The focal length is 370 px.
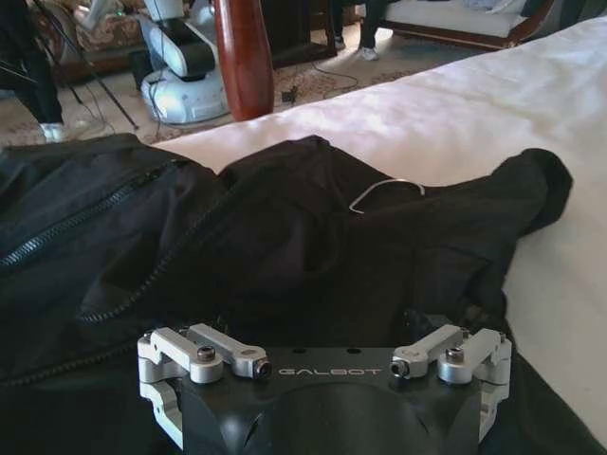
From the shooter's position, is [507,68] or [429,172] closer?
[429,172]

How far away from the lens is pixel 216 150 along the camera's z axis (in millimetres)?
465

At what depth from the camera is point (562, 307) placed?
0.254 metres

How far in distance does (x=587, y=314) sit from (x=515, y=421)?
0.117 m

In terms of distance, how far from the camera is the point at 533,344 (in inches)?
9.17

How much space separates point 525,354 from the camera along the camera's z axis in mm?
228

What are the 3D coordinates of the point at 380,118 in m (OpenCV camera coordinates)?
(0.111, -0.152, 0.508)

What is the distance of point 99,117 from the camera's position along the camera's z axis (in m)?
2.466

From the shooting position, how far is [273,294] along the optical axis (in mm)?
239

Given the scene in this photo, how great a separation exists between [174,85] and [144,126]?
0.343 metres

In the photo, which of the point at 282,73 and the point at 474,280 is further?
the point at 282,73

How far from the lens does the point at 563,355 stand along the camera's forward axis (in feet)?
0.741

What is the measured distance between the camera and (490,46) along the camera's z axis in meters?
2.546

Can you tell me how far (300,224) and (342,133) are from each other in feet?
0.889

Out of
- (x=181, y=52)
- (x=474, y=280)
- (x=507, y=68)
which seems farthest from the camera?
(x=181, y=52)

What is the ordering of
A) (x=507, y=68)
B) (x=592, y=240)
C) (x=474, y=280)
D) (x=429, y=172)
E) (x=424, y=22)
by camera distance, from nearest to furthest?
(x=474, y=280)
(x=592, y=240)
(x=429, y=172)
(x=507, y=68)
(x=424, y=22)

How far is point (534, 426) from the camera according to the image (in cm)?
18.1

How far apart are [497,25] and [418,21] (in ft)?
2.252

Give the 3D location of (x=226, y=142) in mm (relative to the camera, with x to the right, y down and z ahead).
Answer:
(-95, -113, 482)

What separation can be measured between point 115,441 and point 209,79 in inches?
91.58

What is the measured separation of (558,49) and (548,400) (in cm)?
84.4

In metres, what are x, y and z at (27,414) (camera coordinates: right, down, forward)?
(-0.149, 0.101, 0.202)

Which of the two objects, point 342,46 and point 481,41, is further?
point 342,46
